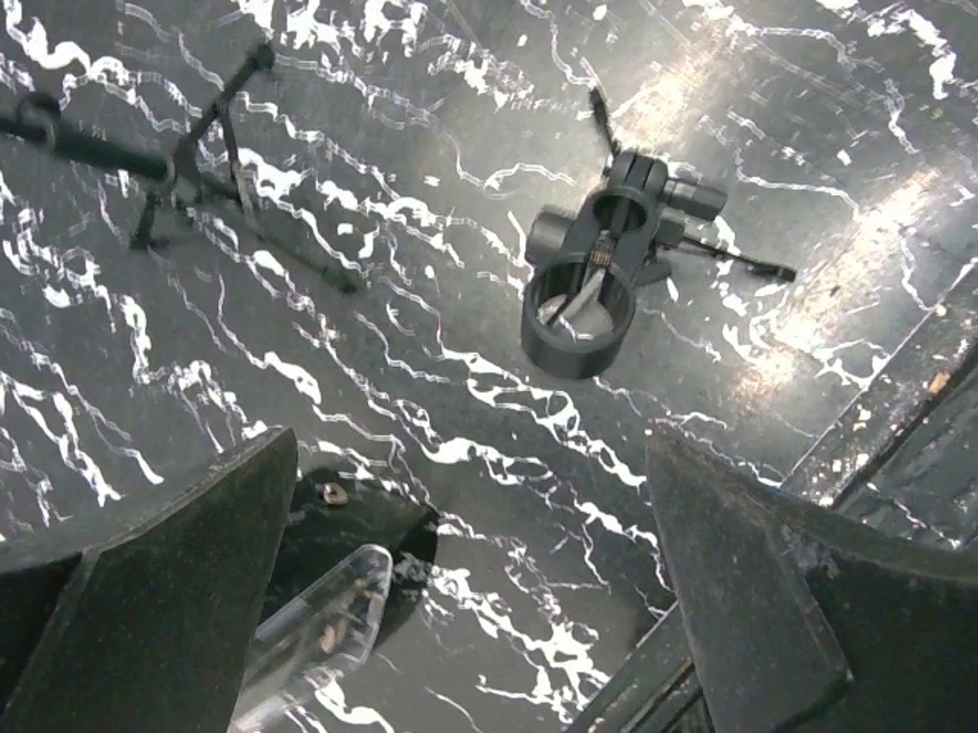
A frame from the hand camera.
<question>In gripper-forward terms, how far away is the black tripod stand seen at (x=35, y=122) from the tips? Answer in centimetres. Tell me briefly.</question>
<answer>17.8cm along the approach axis.</answer>
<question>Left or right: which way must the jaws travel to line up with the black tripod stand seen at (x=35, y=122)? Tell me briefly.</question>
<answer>Confirmed: left.</answer>
